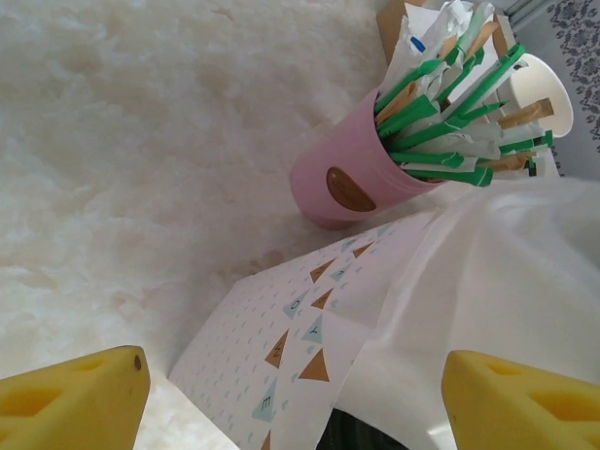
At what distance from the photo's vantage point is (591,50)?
0.698 metres

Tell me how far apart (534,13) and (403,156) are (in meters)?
0.717

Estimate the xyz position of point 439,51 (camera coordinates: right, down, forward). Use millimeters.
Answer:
(90, -113, 249)

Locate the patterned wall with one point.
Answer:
(281, 352)

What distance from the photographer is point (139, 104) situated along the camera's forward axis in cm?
38.8

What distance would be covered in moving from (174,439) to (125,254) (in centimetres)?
16.8

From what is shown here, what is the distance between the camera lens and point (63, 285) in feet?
1.044

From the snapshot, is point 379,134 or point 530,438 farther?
point 379,134

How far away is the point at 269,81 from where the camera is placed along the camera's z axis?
466mm

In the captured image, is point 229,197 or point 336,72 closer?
point 229,197

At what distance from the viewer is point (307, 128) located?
0.472m

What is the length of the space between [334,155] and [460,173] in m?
0.128

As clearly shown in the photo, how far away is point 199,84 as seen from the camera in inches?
16.67

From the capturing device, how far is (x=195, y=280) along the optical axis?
36.7 centimetres

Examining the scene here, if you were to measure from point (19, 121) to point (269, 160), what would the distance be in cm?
24.0

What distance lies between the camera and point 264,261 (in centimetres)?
40.3

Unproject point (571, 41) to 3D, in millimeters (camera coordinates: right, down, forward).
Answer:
(511, -346, 725)

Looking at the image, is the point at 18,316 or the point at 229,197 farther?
the point at 229,197
